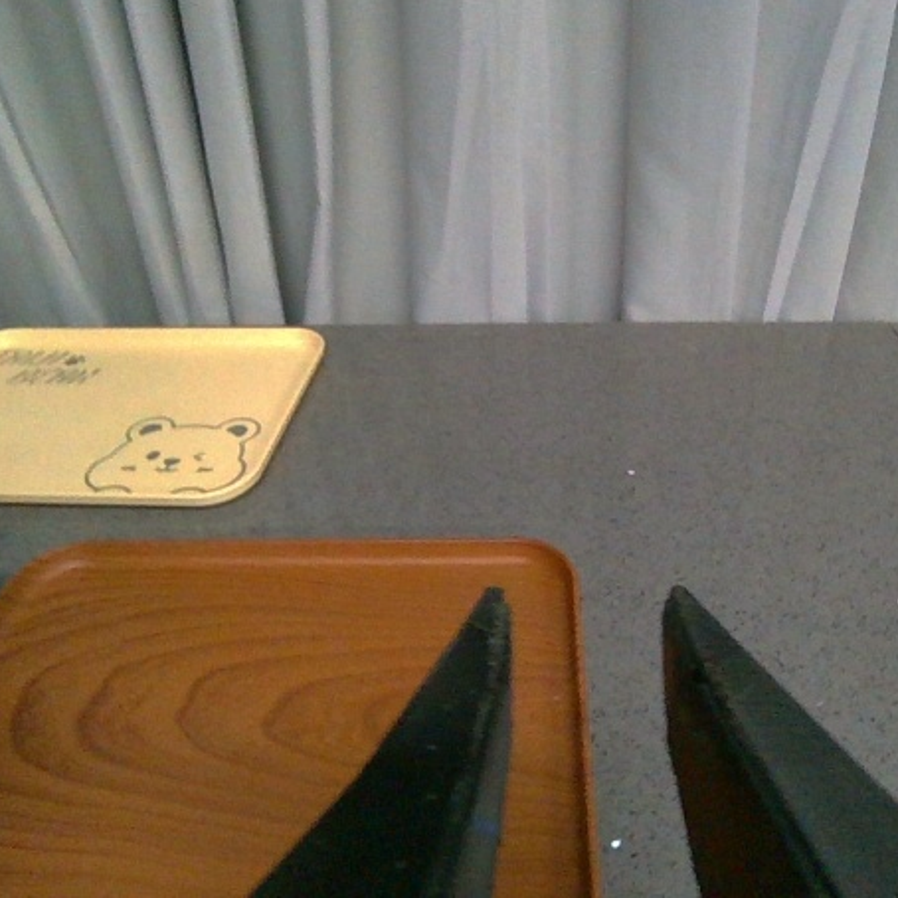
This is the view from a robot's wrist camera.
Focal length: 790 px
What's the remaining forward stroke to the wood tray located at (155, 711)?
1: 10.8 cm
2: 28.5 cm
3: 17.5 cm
3: 17.5 cm
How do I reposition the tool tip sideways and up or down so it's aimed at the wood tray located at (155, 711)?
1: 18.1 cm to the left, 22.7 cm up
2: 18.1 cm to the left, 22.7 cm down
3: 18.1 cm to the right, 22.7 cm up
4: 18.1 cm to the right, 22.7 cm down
2: 18.1 cm to the left, 22.7 cm down
